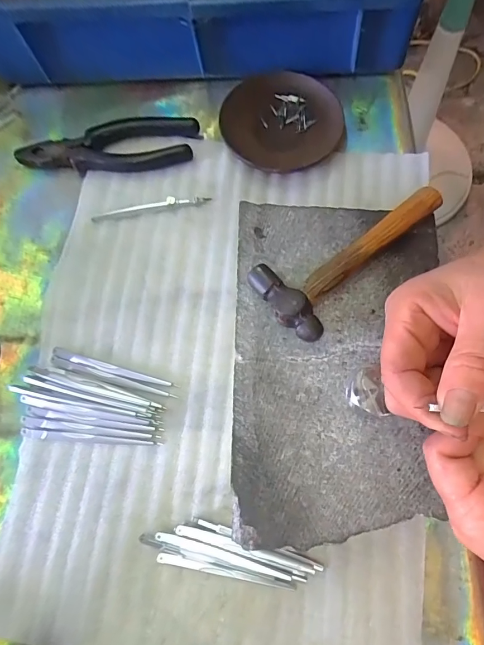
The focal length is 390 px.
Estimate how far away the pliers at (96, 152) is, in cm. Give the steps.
Edges: (13, 153), (190, 146)
Physical size across the line of sight ≈ 16.4 cm
Size in the image = sqrt((190 - 13)^2 + (153 - 146)^2) = 177 px
Depth = focal length * physical size / size in the image = 390 * 16.4 / 177 = 36.1 cm
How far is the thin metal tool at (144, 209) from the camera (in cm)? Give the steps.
Edges: (91, 218), (212, 199)
Physical size across the line of sight ≈ 11.2 cm
Size in the image = sqrt((212 - 91)^2 + (218 - 199)^2) = 122 px
Depth = focal length * physical size / size in the image = 390 * 11.2 / 122 = 35.8 cm
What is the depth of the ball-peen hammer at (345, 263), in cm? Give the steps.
Edges: (433, 187), (297, 336)
Physical size across the line of sight ≈ 14.6 cm
Size in the image = sqrt((433 - 297)^2 + (336 - 187)^2) = 202 px
Depth = focal length * physical size / size in the image = 390 * 14.6 / 202 = 28.2 cm
